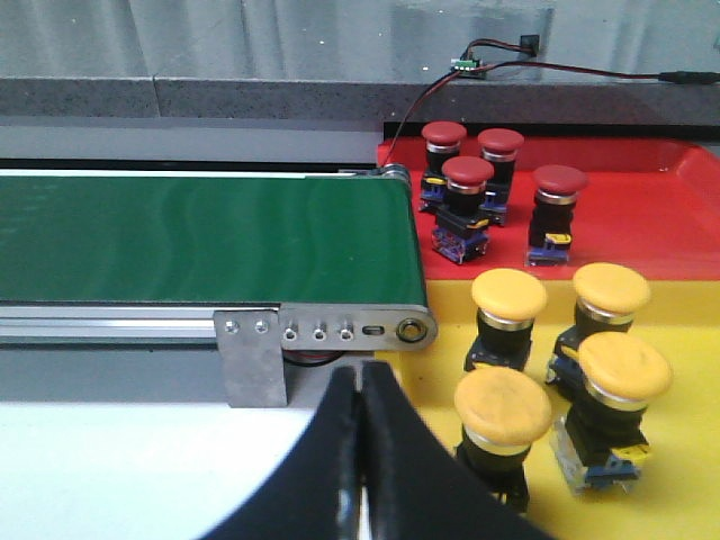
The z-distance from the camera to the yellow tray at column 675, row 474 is 28.0 cm.
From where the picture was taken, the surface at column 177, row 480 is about 27.8 cm away.
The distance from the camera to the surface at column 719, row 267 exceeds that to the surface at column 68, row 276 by 11.5 cm.
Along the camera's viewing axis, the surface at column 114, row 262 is 31.4 cm out.
